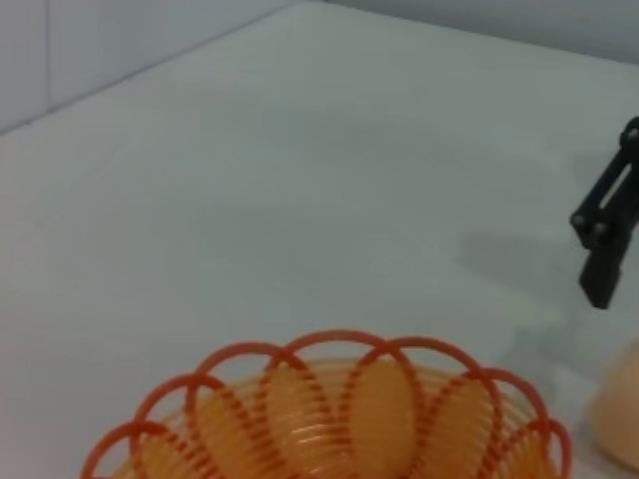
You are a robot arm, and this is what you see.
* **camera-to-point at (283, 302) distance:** 55 cm
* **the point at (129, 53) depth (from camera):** 76 cm
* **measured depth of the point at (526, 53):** 93 cm
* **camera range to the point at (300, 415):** 45 cm
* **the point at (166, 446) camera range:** 42 cm
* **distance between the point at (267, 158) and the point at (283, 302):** 17 cm
